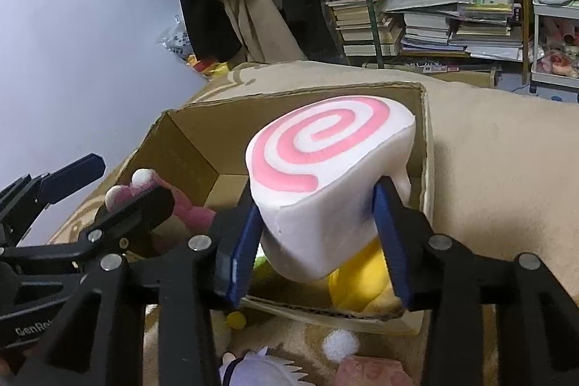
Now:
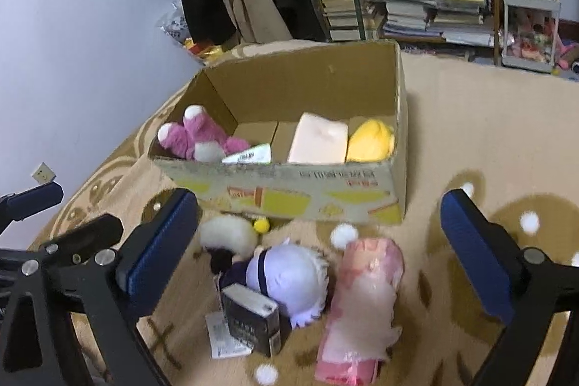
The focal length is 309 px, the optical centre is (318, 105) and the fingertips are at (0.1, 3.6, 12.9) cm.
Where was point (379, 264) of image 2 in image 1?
out of view
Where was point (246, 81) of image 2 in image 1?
[223, 127]
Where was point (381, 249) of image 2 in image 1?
[385, 378]
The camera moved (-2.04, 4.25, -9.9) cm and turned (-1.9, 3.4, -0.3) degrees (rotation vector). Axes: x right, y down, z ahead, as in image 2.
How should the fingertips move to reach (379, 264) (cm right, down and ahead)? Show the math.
Match in image 1: out of view, so can't triangulate
Depth by eye ≈ 22.9 cm
Right of the camera ≈ 5.1 cm
Down from the camera ≈ 13.2 cm
From the fingertips = (right, down, depth) - fingertips = (5.1, 13.2, 22.9) - (0.1, 3.6, 12.9) = (5.0, 9.6, 10.0) cm
Would closing now pinch that exact spot? no
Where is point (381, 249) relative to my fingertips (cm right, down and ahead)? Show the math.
Match in image 1: (385, 378)
Lens distortion: too large to triangulate
Depth by eye ≈ 23.8 cm
Right of the camera ≈ 5.3 cm
Down from the camera ≈ 12.2 cm
From the fingertips = (right, down, depth) - fingertips = (5.3, 12.2, 23.8) - (0.1, 3.6, 12.9) = (5.2, 8.6, 10.9) cm
Would closing now pinch that exact spot? no
